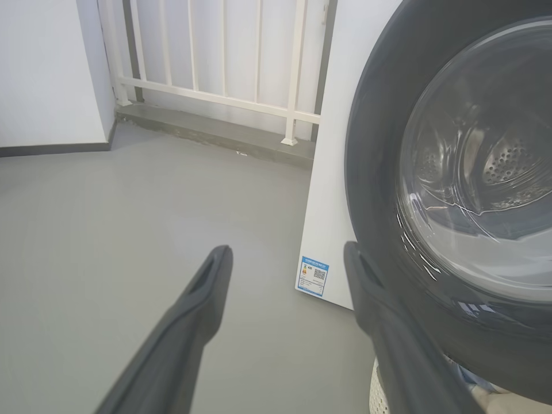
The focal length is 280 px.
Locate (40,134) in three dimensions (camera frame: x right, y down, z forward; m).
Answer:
(-1.005, -0.309, 1.238)

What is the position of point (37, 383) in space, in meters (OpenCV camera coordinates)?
(-0.412, 0.305, 0.500)

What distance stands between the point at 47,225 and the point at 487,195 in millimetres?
1120

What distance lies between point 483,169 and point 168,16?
1.457m

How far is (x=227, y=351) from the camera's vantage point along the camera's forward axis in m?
0.573

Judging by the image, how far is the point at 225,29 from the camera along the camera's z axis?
1.226 m

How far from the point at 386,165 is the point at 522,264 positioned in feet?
0.966

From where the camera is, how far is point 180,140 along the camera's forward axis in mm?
1530

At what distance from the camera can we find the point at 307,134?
54.13 inches

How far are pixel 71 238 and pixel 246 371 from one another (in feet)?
2.077

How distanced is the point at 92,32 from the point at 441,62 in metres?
1.463

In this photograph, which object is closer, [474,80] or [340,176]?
[474,80]

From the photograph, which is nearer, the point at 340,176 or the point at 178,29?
the point at 340,176

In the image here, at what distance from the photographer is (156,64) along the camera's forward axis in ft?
4.849

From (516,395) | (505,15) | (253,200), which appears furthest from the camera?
(253,200)

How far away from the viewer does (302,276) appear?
0.666m

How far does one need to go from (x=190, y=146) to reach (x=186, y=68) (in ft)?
1.254

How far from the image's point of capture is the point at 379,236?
19.73 inches

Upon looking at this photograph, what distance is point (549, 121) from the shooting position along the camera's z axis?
374mm

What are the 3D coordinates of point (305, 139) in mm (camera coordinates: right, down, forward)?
(142, -334, 1397)

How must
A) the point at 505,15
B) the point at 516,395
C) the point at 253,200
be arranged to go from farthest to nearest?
1. the point at 253,200
2. the point at 516,395
3. the point at 505,15

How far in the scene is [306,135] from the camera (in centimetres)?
137.9
